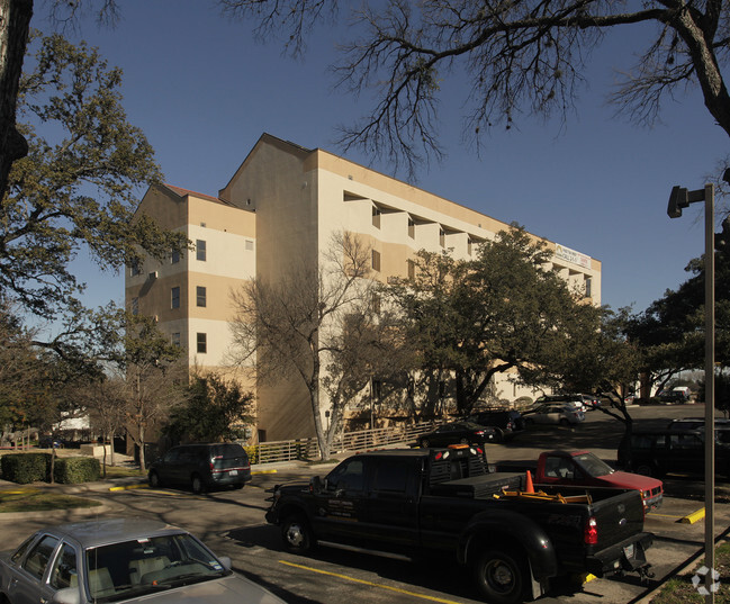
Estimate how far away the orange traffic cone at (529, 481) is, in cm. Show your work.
Endpoints: (529, 470), (529, 493)
True size ≈ 35.3 cm
Size in the image = 493 − 470 = 23 px
Focal length ≈ 600 px
Depth = focal length × true size / size in the image = 600 × 35.3 / 23 = 920.9 cm
